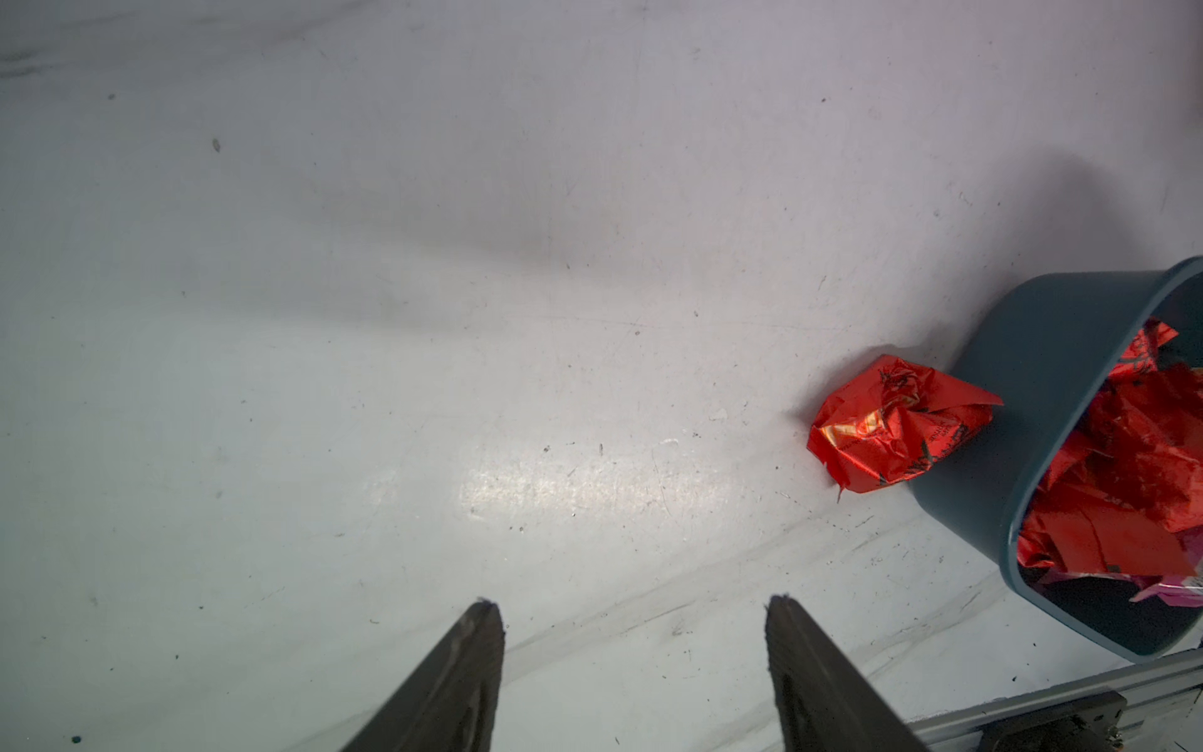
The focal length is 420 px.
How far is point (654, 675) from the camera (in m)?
0.240
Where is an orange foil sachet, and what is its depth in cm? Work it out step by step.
Pixel: (904, 413)
Edge pixels: (828, 469), (952, 377)
Apparent size = sqrt((952 - 828)**2 + (469 - 377)**2) = 154 px
Actual size ~ 7.2 cm
Distance from the camera = focal length * actual size / apparent size = 420 * 7.2 / 154 = 19.6 cm
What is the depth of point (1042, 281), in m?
0.220
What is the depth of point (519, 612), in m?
0.201
